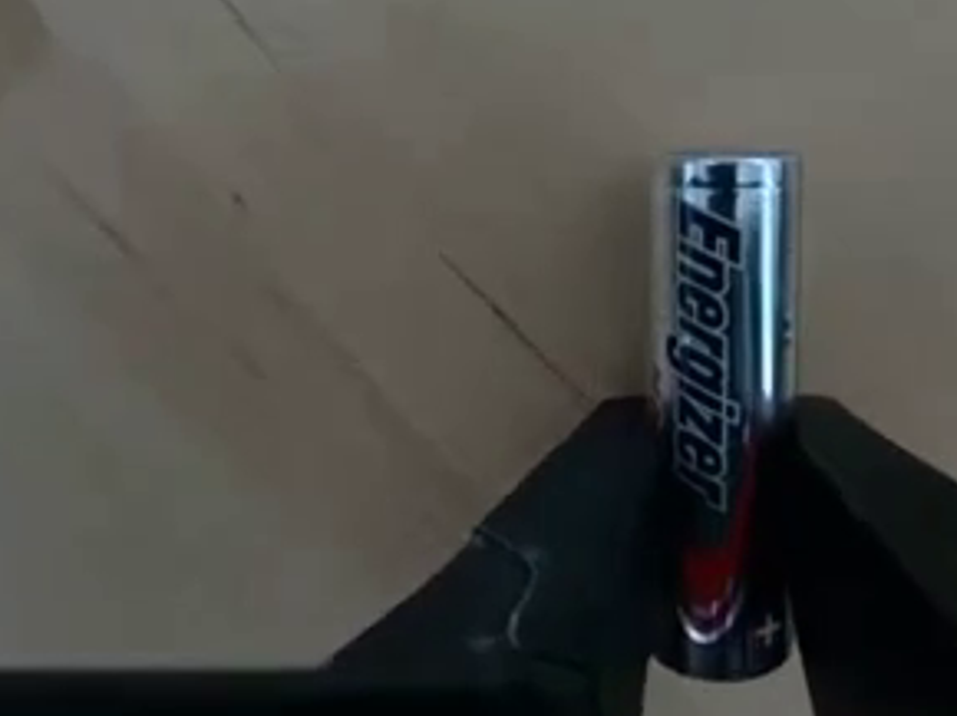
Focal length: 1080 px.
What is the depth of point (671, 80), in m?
0.10
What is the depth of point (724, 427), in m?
0.09
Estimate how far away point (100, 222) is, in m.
0.10
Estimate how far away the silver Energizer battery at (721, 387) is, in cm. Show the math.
Real size ≈ 4.4 cm
Edge pixels: (714, 678), (727, 157)
Apparent size = sqrt((727 - 714)^2 + (678 - 157)^2) = 521 px
Depth = focal length * real size / apparent size = 1080 * 4.4 / 521 = 9.1 cm
